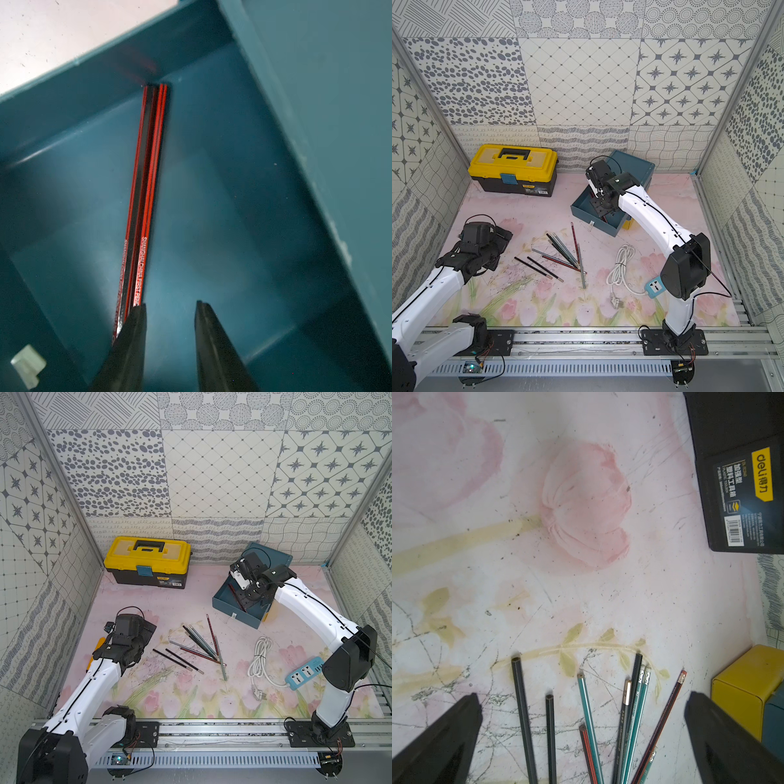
Input: I need to know which is nearer the camera, point (333, 202) or point (96, 178).
Output: point (333, 202)
Input: Compared with point (0, 150), is point (92, 345) farther from the camera?
Output: yes
Input: How long would a straight line from point (333, 202) to the pulled-out teal drawer seen at (27, 130) be? Round it.
Output: 0.13 m
Input: Distance of the pulled-out teal drawer seen at (27, 130) from the lens? Round it.
Output: 0.09 m
Input: Is point (202, 117) at less than 0.081 m from the camera?
Output: no
Input: Please report the distance between the lens and point (344, 208). Round it.
Output: 0.09 m
